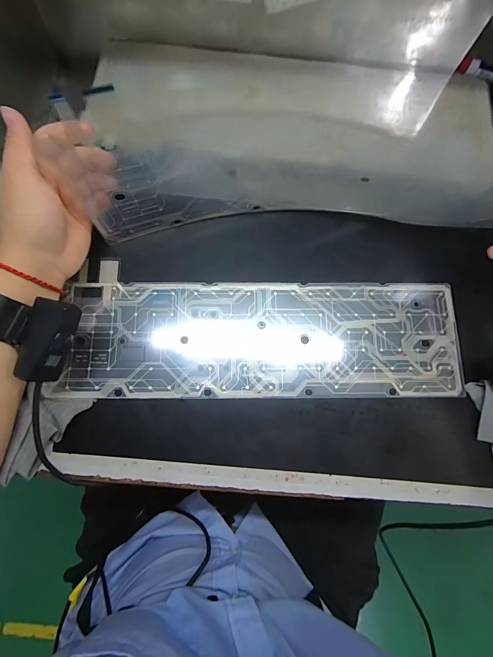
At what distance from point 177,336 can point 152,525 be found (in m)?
0.302

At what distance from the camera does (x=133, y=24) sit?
35.4 centimetres

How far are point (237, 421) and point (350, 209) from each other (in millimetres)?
258

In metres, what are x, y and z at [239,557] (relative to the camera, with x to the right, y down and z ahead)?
(-0.009, 0.283, 0.371)

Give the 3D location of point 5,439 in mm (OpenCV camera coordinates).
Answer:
(-220, 101, 275)

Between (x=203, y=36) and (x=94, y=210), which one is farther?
(x=203, y=36)

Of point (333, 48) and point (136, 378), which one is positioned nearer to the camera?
point (136, 378)

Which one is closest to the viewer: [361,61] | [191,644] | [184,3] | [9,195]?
[9,195]

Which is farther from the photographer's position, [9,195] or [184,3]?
[184,3]

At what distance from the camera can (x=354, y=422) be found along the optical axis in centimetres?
30.6

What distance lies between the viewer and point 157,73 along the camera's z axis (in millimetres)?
358

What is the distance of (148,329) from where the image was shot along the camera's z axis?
1.054 feet

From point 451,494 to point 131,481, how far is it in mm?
309

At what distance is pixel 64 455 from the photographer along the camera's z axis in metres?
0.293

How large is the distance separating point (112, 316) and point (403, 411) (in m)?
0.314

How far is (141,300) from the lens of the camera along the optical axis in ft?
1.077

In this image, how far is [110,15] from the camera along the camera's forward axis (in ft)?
1.145

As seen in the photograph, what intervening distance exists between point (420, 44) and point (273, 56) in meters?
0.157

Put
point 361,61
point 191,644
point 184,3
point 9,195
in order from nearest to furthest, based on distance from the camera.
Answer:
point 9,195 → point 191,644 → point 184,3 → point 361,61

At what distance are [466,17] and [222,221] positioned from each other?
0.309 meters

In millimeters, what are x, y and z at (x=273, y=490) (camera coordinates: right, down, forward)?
(26, 156, 289)

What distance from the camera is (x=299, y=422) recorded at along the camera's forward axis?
30.4 centimetres

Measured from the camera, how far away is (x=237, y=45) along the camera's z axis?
362 millimetres
